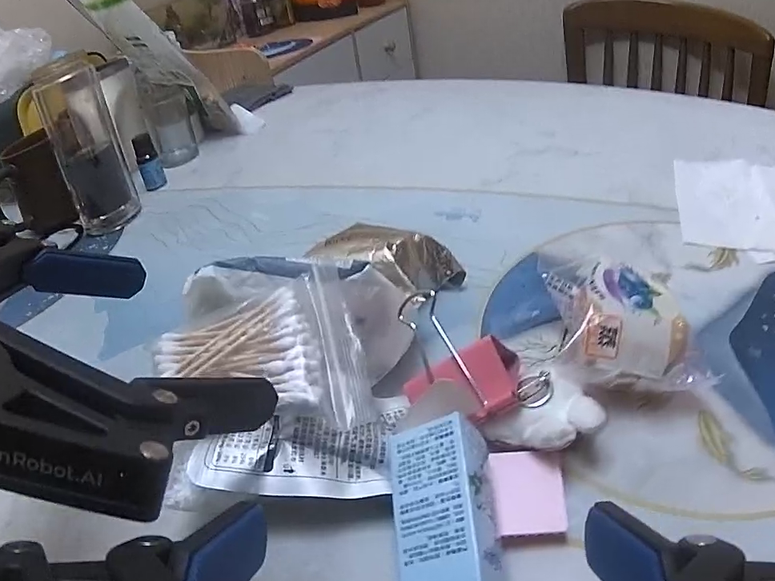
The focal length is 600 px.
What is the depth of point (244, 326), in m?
0.254
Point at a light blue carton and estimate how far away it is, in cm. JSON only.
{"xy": [451, 577], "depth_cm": 19.0}
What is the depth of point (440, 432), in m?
0.224
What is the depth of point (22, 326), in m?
0.412
